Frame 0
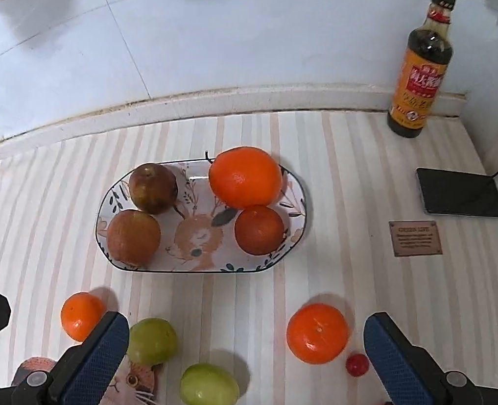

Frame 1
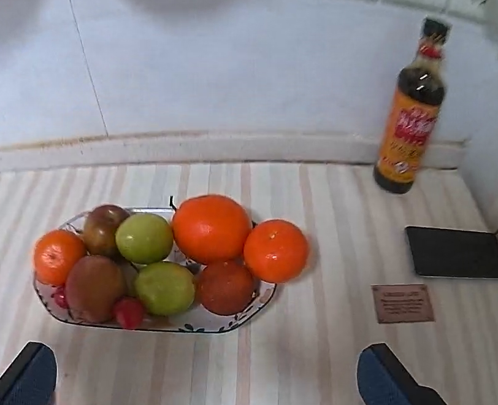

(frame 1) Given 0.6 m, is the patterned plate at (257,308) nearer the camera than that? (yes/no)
yes

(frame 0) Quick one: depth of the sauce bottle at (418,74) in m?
Looks like 0.327 m.

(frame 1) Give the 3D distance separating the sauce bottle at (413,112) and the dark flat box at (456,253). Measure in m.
~0.184 m

